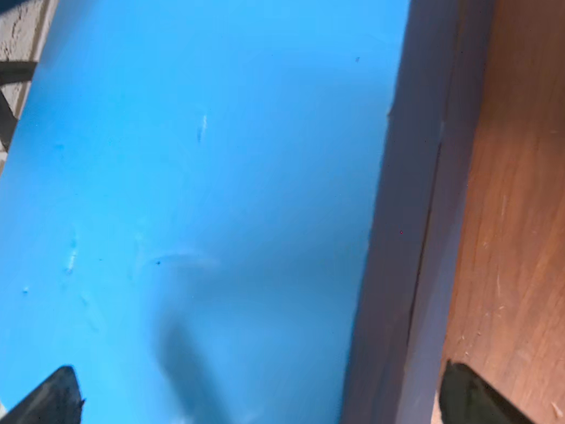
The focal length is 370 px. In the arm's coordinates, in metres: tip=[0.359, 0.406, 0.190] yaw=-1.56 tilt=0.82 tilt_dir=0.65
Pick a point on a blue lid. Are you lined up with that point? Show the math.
Blue lid: pixel (211, 84)
Going straight down, the gripper lands at: (269, 388)
Offset right in the picture ≈ -0.020 m
Offset up in the picture ≈ 0.081 m
Picture right, in the arm's axes = (cos(yaw), sin(yaw)) = (cos(-1.56), sin(-1.56)) = (0.011, -1.000)
Picture up, in the arm's axes = (-sin(yaw), cos(yaw)) = (1.000, 0.011)
Move = offset right · picture right + offset up · picture up = -0.020 · (0.011, -1.000) + 0.081 · (1.000, 0.011) = (0.081, 0.021) m
Target = tip + move = (0.359, 0.406) + (0.081, 0.021) = (0.440, 0.427) m
Distance to move = √(0.081² + 0.021²) = 0.084 m
Lined up (within 0.02 m)? 0.084 ≥ 0.02, so no
